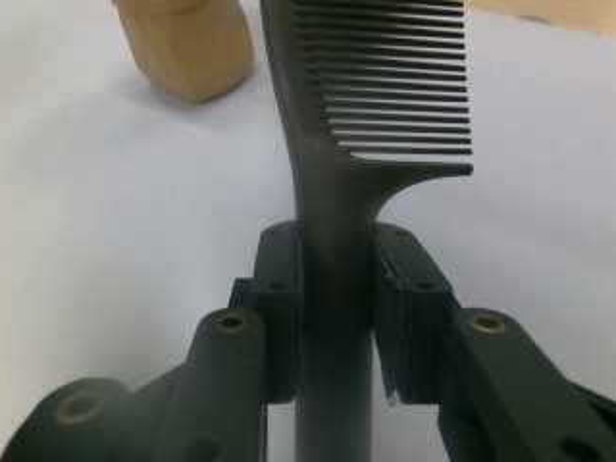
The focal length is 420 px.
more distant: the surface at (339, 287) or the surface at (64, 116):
the surface at (64, 116)
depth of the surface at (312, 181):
9.2 centimetres
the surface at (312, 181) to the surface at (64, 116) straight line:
26.9 centimetres
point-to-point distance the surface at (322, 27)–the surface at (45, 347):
18.2 centimetres
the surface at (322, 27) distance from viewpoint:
8.9 centimetres
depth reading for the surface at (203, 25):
24.0 centimetres
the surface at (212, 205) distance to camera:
22.2 centimetres
